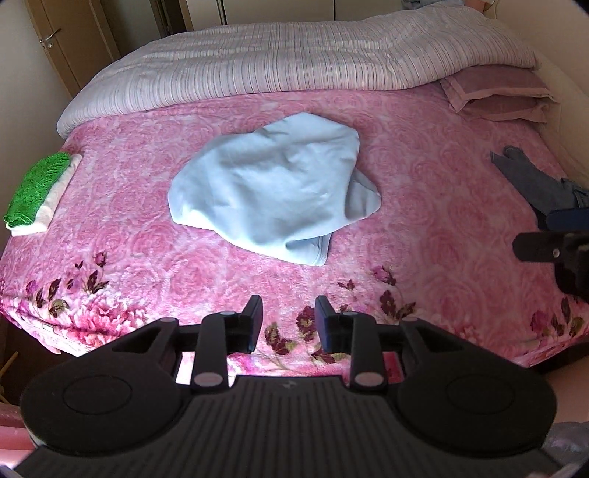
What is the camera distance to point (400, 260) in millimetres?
491

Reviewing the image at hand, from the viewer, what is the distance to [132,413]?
0.043 metres

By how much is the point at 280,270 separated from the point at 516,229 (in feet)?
1.878

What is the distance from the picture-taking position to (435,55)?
2.150ft

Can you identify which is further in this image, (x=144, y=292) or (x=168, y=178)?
(x=168, y=178)

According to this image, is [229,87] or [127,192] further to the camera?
[229,87]

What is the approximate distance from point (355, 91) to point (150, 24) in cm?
314.6

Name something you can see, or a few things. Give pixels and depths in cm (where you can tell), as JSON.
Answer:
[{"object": "pink floral bed cover", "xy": [147, 235], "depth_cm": 56.1}, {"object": "crumpled light blue garment", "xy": [271, 188], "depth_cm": 53.3}, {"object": "dark grey-blue garment", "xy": [534, 184]}, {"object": "folded green cloth", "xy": [39, 186]}, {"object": "striped quilt", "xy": [295, 63], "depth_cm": 75.8}]

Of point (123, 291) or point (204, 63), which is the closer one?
point (123, 291)

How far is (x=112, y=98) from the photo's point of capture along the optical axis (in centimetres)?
80.4

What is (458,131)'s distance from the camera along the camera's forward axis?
2.271ft

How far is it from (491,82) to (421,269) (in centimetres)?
70.3

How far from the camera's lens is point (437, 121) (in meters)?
0.717

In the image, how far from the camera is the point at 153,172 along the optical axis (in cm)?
67.9

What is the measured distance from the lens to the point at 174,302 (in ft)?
1.548

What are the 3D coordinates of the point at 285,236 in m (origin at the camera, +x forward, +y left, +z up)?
(0.466, 0.007, -0.002)

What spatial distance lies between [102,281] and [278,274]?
1.279ft

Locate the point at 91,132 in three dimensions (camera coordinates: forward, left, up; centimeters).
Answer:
(83.6, 79.5, 41.0)
